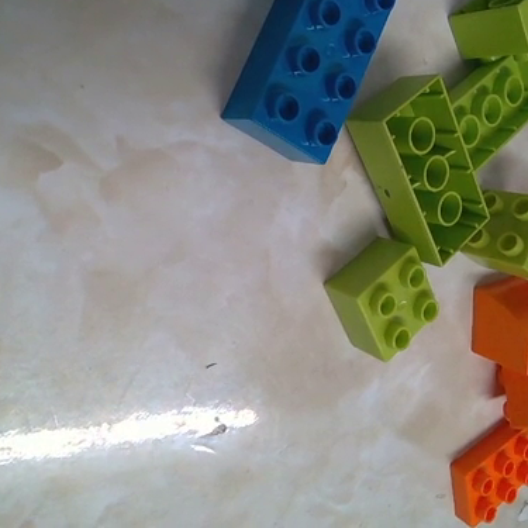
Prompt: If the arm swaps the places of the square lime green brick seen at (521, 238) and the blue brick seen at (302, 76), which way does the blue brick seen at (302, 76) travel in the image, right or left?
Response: right

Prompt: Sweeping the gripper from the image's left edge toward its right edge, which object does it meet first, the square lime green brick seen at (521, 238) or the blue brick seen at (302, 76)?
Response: the blue brick

